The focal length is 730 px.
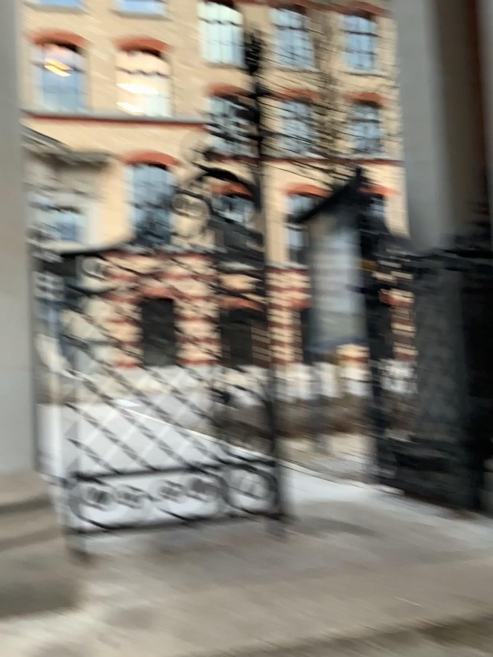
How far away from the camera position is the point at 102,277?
2691mm

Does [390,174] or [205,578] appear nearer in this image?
[205,578]

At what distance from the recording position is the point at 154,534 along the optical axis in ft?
8.57

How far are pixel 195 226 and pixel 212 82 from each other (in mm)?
566

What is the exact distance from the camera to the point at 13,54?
7.08ft

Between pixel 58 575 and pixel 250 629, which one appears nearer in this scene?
pixel 250 629

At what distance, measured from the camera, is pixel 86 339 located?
8.71 feet

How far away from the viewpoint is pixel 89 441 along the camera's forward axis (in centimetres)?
260

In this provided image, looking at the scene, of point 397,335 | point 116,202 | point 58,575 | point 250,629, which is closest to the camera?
point 250,629

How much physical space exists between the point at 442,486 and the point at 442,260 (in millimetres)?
1030

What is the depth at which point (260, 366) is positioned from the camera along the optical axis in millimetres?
2832

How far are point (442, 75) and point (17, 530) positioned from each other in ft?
9.03

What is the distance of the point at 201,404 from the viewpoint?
2.75 m

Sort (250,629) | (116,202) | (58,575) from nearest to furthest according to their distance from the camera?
(250,629)
(58,575)
(116,202)

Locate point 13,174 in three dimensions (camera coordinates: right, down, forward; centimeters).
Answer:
(-68, -45, 212)

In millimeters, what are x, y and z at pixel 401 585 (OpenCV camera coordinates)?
(419, 698, 1991)

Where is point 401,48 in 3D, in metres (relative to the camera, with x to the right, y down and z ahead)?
(0.74, -1.35, 3.57)

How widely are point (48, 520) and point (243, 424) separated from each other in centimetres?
94

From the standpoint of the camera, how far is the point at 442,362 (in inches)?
133

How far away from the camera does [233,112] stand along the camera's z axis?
9.42 feet

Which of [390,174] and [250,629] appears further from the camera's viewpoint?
[390,174]

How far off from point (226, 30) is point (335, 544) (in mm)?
1974

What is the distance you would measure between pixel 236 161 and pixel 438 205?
1.07m
